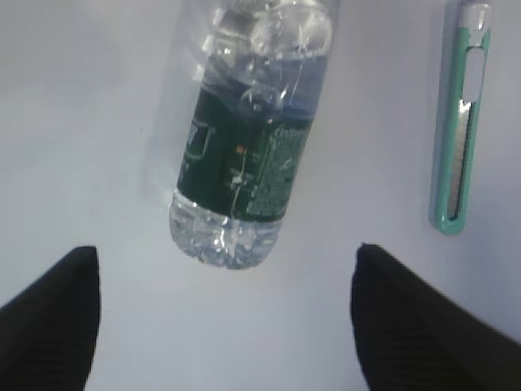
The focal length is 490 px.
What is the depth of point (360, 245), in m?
0.301
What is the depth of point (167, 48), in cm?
27.9
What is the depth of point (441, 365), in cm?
7.8
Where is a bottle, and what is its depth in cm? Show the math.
Location: (254, 109)
Opposite edges: (203, 77), (316, 106)
Size in the image = sqrt((316 - 203)^2 + (106 - 77)^2) = 117 px
True size: about 5.8 cm
Distance from the camera = focal length * true size / size in the image = 490 * 5.8 / 117 = 24.3 cm
